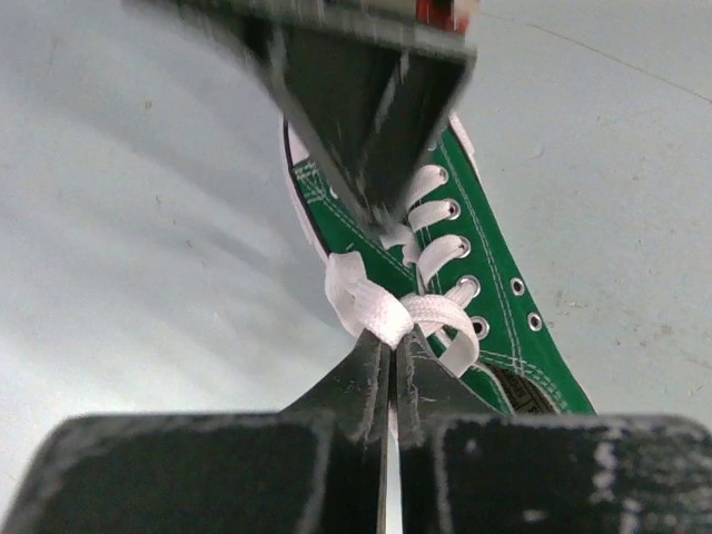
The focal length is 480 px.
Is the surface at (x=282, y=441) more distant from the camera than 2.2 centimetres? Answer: yes
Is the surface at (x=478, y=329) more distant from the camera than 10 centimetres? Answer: yes
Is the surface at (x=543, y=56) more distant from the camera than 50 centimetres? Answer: no
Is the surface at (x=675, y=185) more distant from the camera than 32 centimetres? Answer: no
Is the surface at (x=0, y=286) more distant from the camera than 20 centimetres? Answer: yes
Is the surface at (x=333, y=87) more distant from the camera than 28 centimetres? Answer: no
